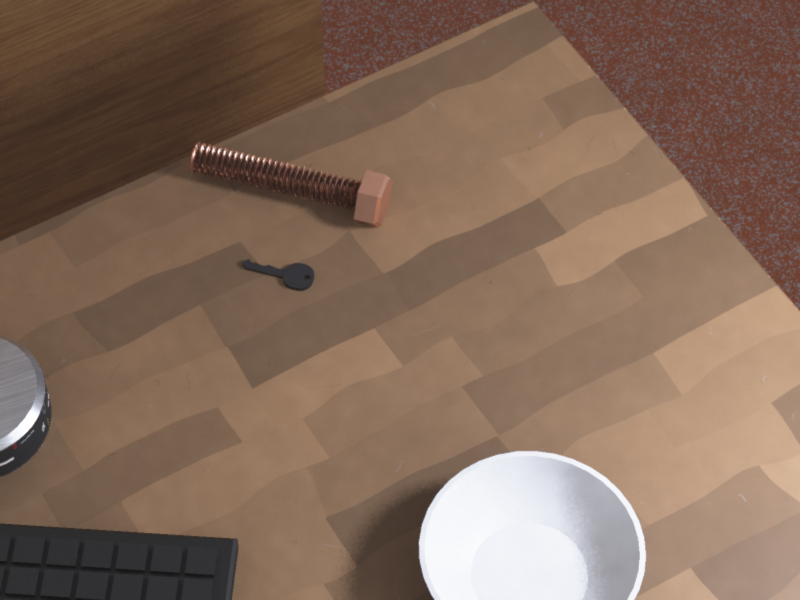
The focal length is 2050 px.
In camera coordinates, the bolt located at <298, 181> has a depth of 126 cm.
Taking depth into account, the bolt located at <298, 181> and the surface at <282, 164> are 2 cm apart.
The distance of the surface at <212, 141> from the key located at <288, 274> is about 63 cm.
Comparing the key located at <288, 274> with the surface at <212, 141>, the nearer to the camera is the key located at <288, 274>.
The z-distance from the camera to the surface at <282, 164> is 127 cm.
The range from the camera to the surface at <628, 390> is 120 cm.
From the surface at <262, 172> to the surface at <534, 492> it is 27 cm.
